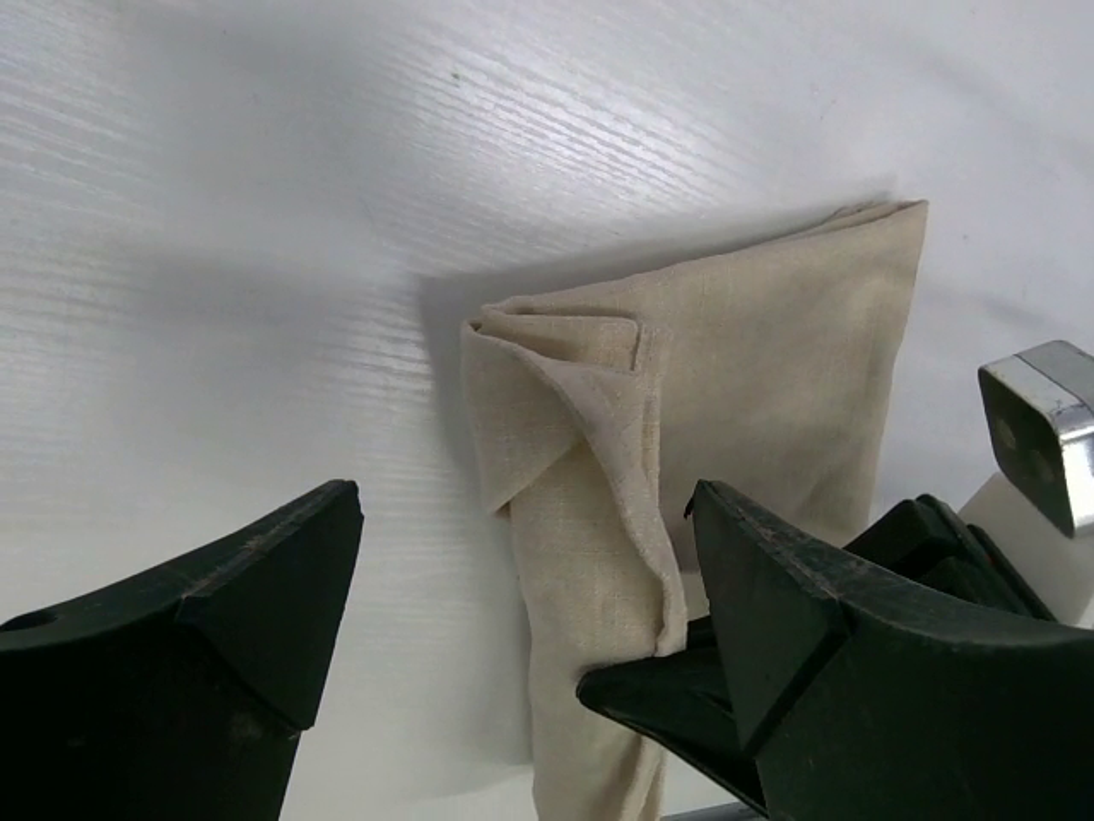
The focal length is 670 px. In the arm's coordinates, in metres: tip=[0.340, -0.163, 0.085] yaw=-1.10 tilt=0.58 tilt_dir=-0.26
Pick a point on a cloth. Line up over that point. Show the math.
Cloth: pixel (739, 368)
Where the gripper would land: (469, 415)
Error right in the image ≈ 0.113 m
Error up in the image ≈ -0.015 m (as if seen from straight overhead; perspective puts the point's pixel above the landing spot)
Image right, in the arm's axes = (cos(yaw), sin(yaw)) = (cos(-1.10), sin(-1.10)) = (0.454, -0.891)
Image up, in the arm's axes = (-sin(yaw), cos(yaw)) = (0.891, 0.454)
Move = error right · image right + error up · image up = 0.113 · (0.454, -0.891) + (-0.015) · (0.891, 0.454) = (0.038, -0.107) m
Goal = tip + move = (0.340, -0.163) + (0.038, -0.107) = (0.378, -0.270) m
Length of the move = √(0.038² + (-0.107)²) = 0.114 m
Lined up before the move (within 0.02 m)? 0.114 ≥ 0.02, so no
